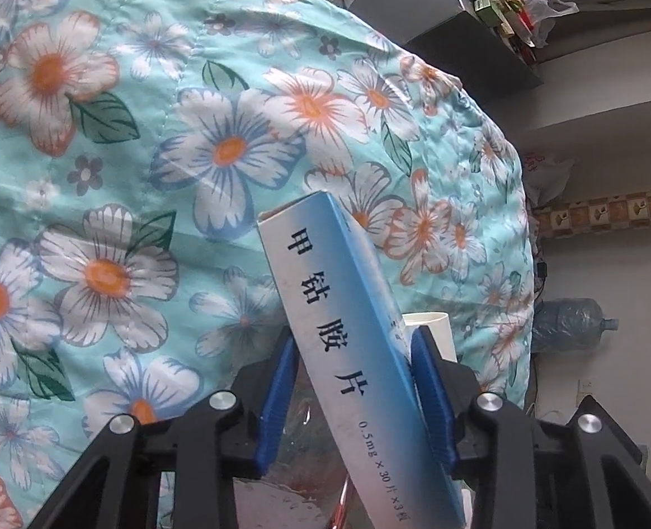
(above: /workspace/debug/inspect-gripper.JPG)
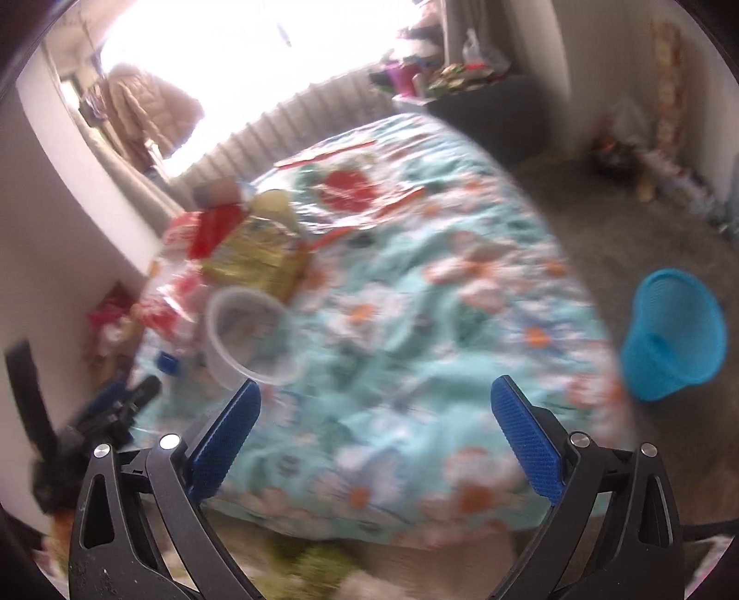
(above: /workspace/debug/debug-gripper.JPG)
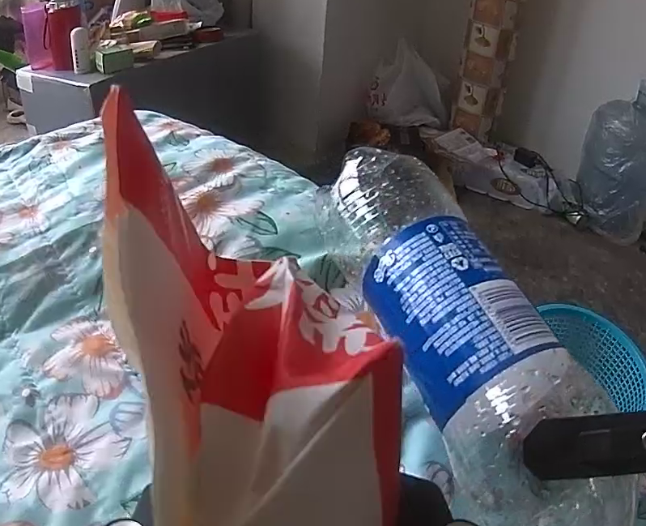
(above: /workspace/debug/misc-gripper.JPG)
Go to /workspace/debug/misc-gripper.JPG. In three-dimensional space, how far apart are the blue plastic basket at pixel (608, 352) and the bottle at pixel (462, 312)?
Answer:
Best guess: 29.0 inches.
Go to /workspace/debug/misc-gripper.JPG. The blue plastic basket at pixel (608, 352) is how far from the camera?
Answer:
It's roughly 29.7 inches from the lens.
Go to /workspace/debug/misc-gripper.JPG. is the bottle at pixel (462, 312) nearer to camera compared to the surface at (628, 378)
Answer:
Yes.
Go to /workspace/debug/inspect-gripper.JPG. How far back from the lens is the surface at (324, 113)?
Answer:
About 7.2 inches from the camera.
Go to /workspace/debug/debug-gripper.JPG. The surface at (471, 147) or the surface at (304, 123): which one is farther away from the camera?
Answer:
I think the surface at (304, 123).
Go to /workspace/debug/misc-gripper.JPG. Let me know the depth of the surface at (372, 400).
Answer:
Looks like 3.2 inches.
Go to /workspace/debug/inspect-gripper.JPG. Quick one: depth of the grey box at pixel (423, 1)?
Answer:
Roughly 26.2 inches.
